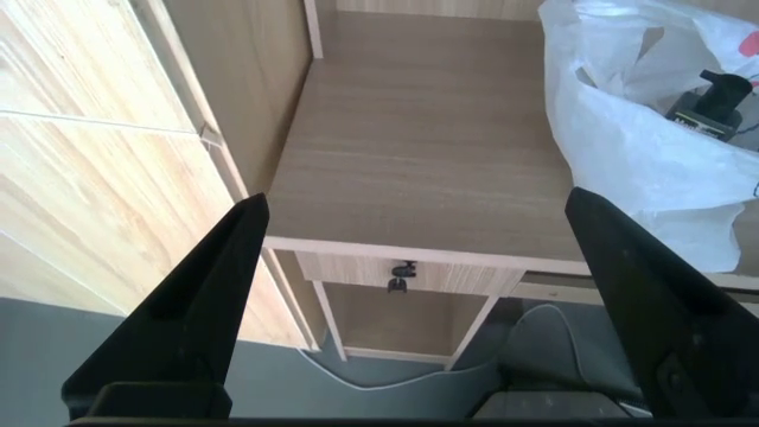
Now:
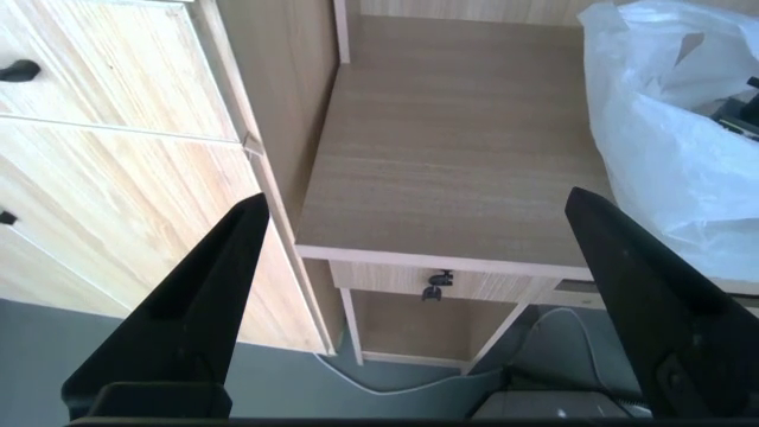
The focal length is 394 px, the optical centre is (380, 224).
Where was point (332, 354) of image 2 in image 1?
[316, 349]
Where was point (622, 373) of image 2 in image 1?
[605, 368]
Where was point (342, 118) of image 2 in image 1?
[311, 112]
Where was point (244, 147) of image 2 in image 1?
[202, 138]
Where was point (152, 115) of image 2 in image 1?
[109, 106]
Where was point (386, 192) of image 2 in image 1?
[350, 184]
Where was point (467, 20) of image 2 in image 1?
[442, 16]
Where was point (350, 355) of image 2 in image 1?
[333, 350]
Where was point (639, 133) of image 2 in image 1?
[588, 123]
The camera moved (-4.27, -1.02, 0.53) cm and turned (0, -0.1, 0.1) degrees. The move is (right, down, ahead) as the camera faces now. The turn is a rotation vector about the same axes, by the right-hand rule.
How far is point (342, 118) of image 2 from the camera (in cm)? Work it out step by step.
Same point in image 1: (311, 112)
Lens distortion: small
Corrected for the turn = (311, 112) rotated by (0, 0.1, -0.1) degrees = (312, 112)
Parallax in x = 312 - 342 = -30 px
Pixels from centre = 312 - 380 = -68 px
Depth = (focal length * move right - pixels from centre * move ahead) / parallax = (394 * (-4.27) - (-68) * 0.53) / (-30) = (-1682.38 - (-36.04)) / (-30) = -1646.34 / (-30) = 54.9 cm
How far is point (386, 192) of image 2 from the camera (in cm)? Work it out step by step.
Same point in image 1: (350, 184)
Lens distortion: small
Corrected for the turn = (350, 184) rotated by (0, 0.1, -0.1) degrees = (351, 184)
Parallax in x = 351 - 386 = -35 px
Pixels from centre = 351 - 380 = -29 px
Depth = (focal length * move right - pixels from centre * move ahead) / parallax = (394 * (-4.27) - (-29) * 0.53) / (-35) = (-1682.38 - (-15.37)) / (-35) = -1667.01 / (-35) = 47.6 cm
